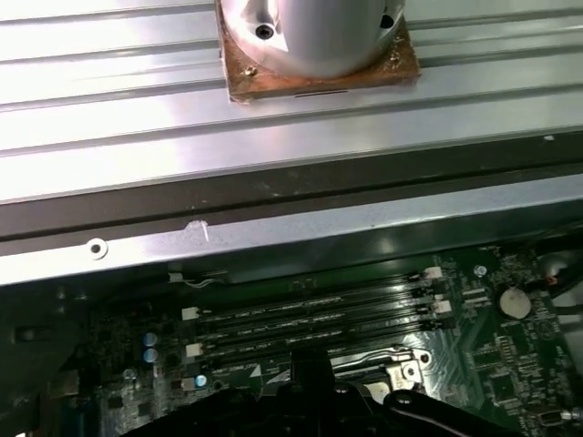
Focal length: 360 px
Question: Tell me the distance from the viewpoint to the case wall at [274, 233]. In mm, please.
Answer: Looks like 85 millimetres.

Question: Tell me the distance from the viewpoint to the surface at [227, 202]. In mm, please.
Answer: Looks like 85 millimetres.

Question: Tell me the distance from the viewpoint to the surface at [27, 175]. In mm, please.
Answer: Looks like 260 millimetres.

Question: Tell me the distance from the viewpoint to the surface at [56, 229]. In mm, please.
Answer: Looks like 82 millimetres.

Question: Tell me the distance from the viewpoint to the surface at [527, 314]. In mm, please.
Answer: Looks like 234 millimetres.

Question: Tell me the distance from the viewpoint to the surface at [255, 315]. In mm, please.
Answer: Looks like 222 millimetres.

